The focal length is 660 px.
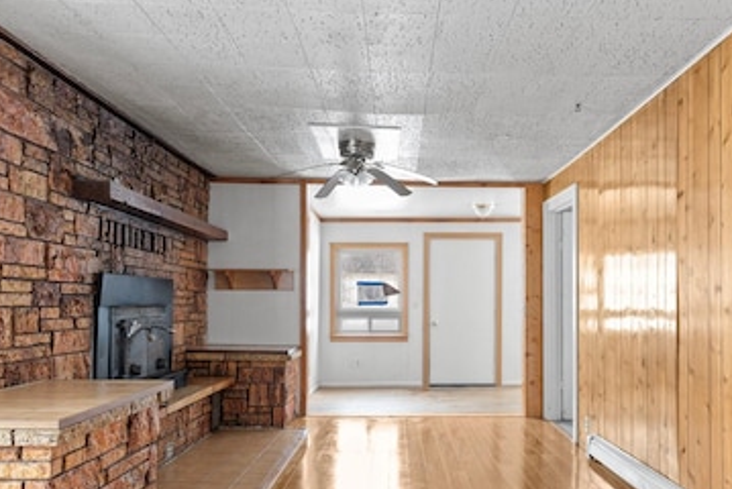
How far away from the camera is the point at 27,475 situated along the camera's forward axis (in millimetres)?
2268

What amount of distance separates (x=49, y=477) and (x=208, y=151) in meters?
3.50

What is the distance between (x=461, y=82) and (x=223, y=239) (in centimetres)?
324

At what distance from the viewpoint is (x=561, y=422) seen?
582cm

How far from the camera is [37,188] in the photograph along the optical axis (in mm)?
3383

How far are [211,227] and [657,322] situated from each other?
364cm

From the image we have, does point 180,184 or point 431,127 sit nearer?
point 431,127

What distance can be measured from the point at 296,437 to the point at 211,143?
2331 mm

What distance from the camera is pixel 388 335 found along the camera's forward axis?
349 inches

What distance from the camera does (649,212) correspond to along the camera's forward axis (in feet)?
11.9

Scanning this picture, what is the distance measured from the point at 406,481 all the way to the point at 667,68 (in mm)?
2668

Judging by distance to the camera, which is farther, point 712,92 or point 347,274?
point 347,274

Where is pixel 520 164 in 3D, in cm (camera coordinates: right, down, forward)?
(127, -64, 543)

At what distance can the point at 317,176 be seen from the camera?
248 inches

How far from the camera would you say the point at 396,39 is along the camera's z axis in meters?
3.02

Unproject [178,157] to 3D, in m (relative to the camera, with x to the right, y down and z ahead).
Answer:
(-1.49, -0.67, 5.61)

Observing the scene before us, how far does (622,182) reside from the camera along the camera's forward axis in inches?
162

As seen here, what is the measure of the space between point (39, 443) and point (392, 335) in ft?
22.3

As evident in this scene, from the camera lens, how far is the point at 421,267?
8850 millimetres

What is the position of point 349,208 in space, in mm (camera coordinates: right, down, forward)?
(-176, -411, 8254)

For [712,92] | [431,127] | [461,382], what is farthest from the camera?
[461,382]

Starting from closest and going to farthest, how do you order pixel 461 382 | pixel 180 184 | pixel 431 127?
pixel 431 127
pixel 180 184
pixel 461 382

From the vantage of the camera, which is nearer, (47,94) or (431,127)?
(47,94)
